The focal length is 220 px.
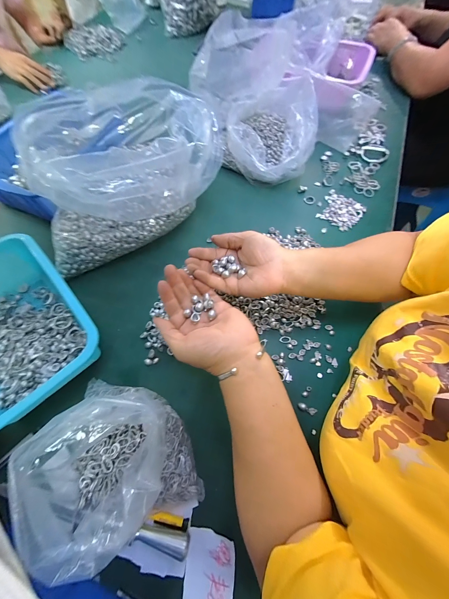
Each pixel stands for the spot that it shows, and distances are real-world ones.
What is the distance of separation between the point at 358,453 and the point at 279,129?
0.568 meters

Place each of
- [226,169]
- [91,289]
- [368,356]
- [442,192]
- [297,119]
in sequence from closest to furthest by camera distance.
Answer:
[368,356] → [91,289] → [297,119] → [226,169] → [442,192]

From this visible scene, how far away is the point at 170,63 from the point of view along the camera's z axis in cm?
87.9

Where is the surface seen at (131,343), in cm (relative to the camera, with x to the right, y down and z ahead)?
(-15.1, 7.2, 34.4)

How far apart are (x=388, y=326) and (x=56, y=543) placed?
39.4 cm

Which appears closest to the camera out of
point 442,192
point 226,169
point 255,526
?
point 255,526

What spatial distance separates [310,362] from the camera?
33.0 centimetres

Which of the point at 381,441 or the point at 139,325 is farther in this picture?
the point at 139,325

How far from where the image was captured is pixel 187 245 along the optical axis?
0.431 metres

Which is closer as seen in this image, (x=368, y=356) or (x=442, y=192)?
(x=368, y=356)

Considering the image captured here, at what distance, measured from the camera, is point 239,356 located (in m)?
0.214

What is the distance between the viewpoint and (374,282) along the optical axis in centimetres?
27.7

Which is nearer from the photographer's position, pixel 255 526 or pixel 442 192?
pixel 255 526

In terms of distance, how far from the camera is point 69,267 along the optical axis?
0.376 metres

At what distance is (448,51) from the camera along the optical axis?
0.526m

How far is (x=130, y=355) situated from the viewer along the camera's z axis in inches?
13.19

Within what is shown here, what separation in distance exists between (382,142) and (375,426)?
0.640 meters

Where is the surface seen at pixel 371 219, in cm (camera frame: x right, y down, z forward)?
(29.1, -15.8, 44.9)

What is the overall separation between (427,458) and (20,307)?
52.3 centimetres

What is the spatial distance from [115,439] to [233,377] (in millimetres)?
173

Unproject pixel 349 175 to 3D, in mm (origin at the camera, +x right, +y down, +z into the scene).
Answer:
(274, -270, 500)

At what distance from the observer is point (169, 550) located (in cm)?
22.4

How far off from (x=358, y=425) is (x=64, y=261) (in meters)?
0.468
